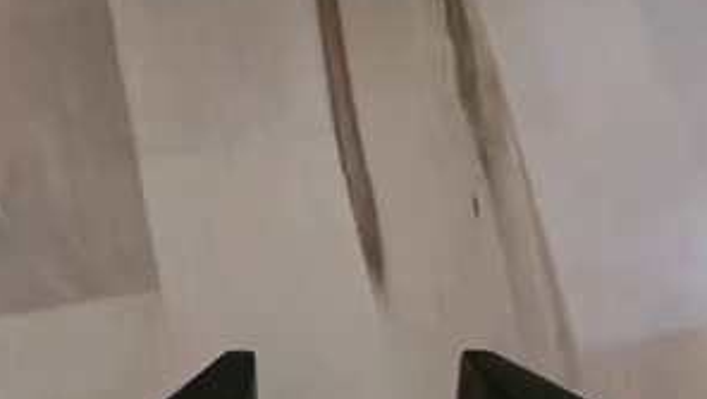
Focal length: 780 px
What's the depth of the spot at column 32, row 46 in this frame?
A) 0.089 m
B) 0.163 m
B
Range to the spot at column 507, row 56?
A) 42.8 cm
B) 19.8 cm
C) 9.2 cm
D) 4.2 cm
B
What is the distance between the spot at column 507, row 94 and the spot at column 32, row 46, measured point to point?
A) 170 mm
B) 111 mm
B
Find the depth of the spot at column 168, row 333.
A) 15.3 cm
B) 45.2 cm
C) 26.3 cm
A
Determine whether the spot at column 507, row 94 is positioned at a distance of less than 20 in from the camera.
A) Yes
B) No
A
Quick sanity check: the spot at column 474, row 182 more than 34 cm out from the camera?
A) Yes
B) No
B
